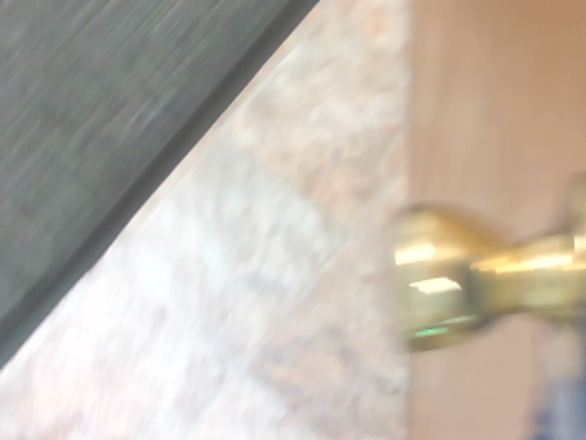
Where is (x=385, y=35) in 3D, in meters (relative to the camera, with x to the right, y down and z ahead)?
(0.111, -0.222, 1.386)

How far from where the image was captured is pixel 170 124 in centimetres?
136.3

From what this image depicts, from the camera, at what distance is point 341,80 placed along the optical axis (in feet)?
4.500

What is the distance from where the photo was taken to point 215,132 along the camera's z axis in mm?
1358

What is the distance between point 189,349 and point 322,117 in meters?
0.314

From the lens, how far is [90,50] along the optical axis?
4.553 ft

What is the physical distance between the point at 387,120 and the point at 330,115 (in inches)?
2.66

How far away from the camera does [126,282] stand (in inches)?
51.73

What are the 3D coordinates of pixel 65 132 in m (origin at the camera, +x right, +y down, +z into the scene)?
(-0.270, -0.104, 1.361)

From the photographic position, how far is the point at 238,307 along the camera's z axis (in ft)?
4.284

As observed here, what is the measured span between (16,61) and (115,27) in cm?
12.6

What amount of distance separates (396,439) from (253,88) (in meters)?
0.440

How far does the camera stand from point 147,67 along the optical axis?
1.382m

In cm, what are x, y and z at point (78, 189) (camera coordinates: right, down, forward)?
(-25.0, -3.6, 134.3)

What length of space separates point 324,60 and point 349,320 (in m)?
0.316

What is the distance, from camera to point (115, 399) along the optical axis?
1281mm

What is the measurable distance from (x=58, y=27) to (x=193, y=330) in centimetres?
41.0

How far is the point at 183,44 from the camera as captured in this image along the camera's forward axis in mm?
1390
